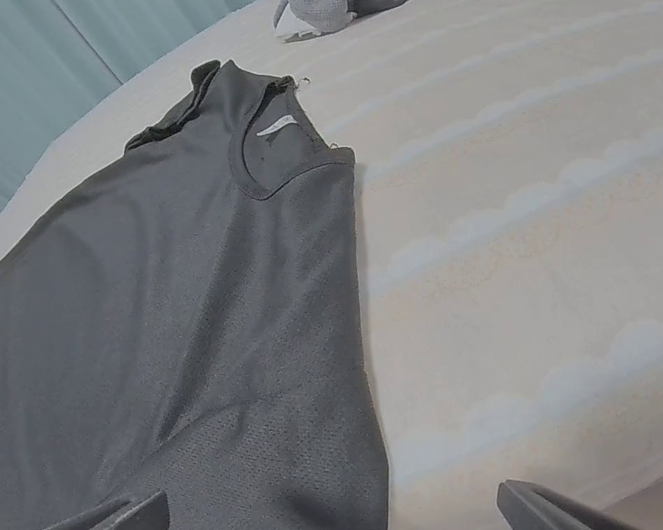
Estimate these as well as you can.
Q: From the camera's point of view, is point (621, 208) or point (80, 454) farther away? Use a full sentence.
A: Comparing point (80, 454) with point (621, 208), the object at greater depth is point (80, 454).
Q: Tell me which of point (37, 35) and point (60, 295) sits nearer to the lens. Use a full sentence.
A: Of point (60, 295) and point (37, 35), the one nearer the lens is point (60, 295).
Q: How far does point (31, 54) lie from the point of view of this shot? Use a full sentence.
A: The image puts point (31, 54) at a depth of 1236 millimeters.
Q: For this image, determine the depth of point (473, 458). Use a full sentence.
A: The distance from the camera to point (473, 458) is 111 millimeters.
Q: Tell me how far into the scene point (215, 238) sits, measured from the camera. Use a full sentence.
A: The estimated depth of point (215, 238) from the camera is 227 millimeters.
